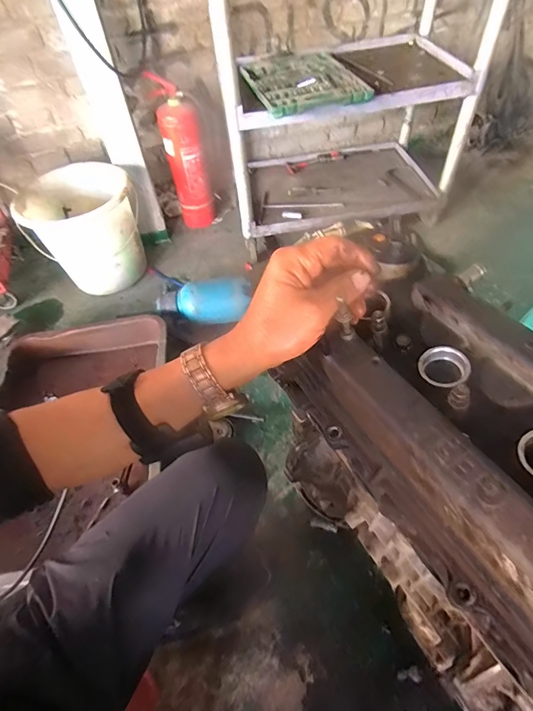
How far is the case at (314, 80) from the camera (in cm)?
107.2
